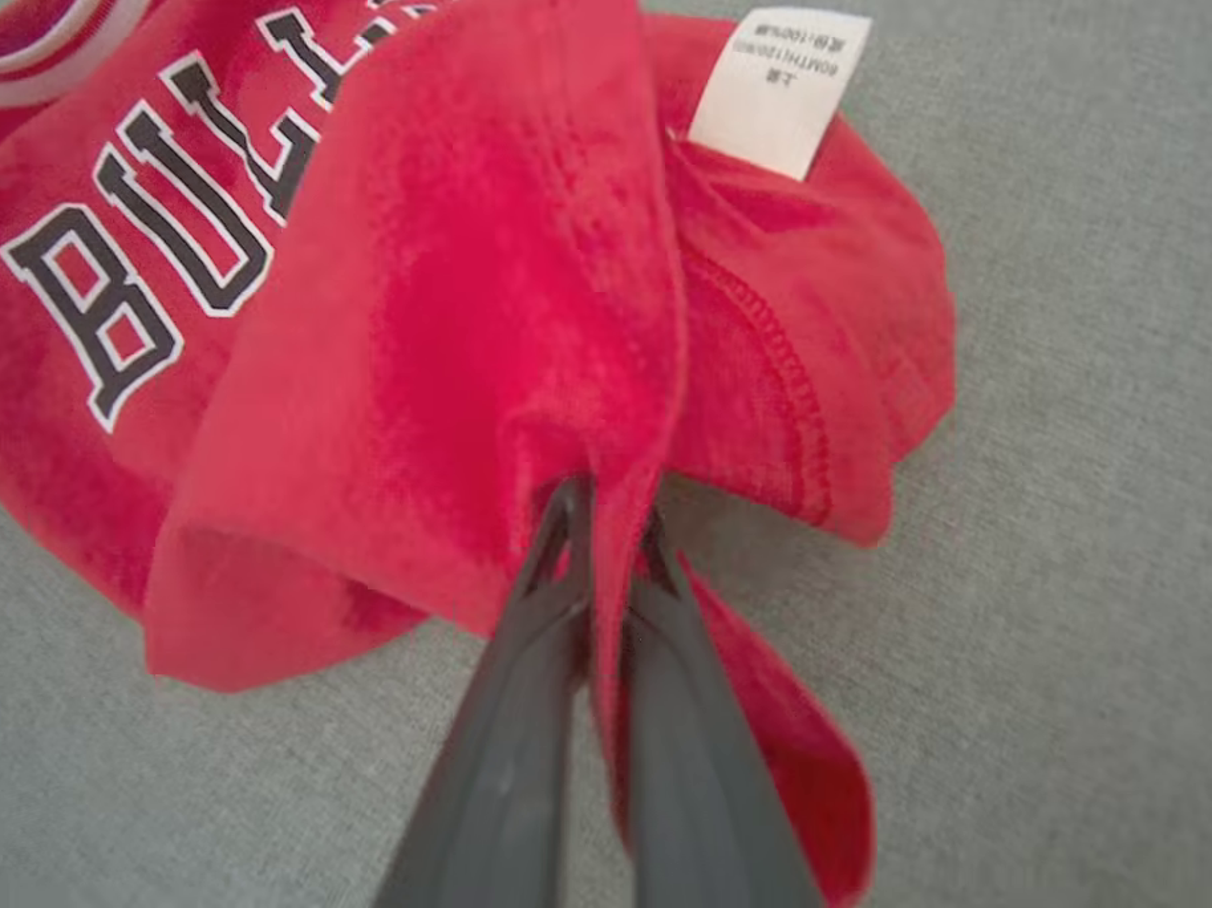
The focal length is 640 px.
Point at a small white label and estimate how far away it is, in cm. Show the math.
Pixel: (797, 47)
Edge pixels: (745, 159), (809, 9)
Size in the image = sqrt((809 - 745)**2 + (159 - 9)**2) = 163 px
Physical size ~ 3.1 cm
Distance = focal length * physical size / size in the image = 640 * 3.1 / 163 = 12.2 cm
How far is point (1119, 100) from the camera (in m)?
0.162
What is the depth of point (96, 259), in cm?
16.3
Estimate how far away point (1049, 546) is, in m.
0.126
